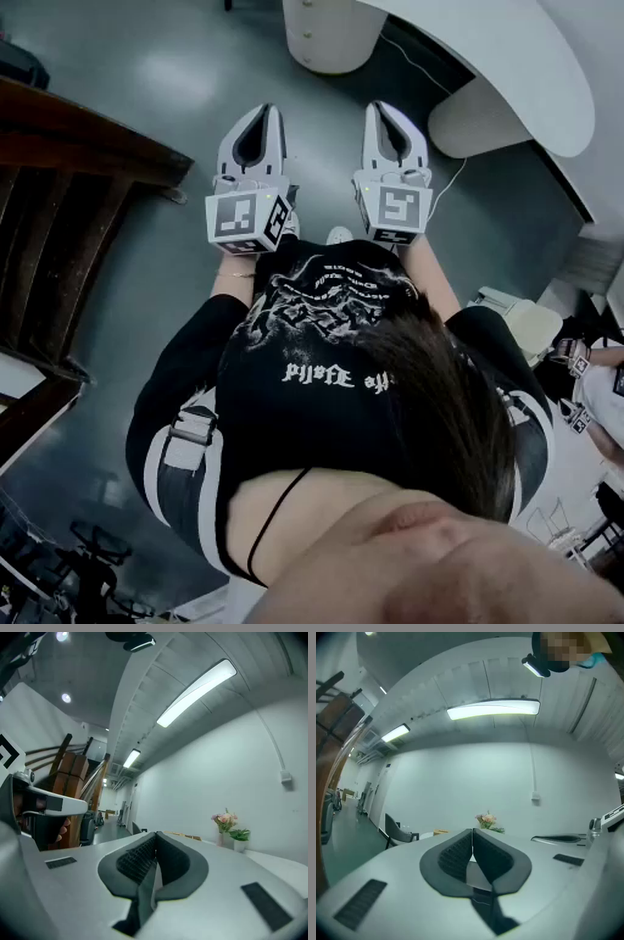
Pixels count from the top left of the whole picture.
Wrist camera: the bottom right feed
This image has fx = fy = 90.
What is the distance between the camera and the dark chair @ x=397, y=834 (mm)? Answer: 856mm.
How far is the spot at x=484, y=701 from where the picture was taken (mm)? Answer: 876mm.
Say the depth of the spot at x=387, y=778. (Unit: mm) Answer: 2213mm.
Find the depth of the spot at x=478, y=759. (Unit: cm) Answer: 142.2cm.
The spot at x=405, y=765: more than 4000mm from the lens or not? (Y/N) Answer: N.
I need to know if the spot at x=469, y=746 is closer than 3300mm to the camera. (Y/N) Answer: Y.
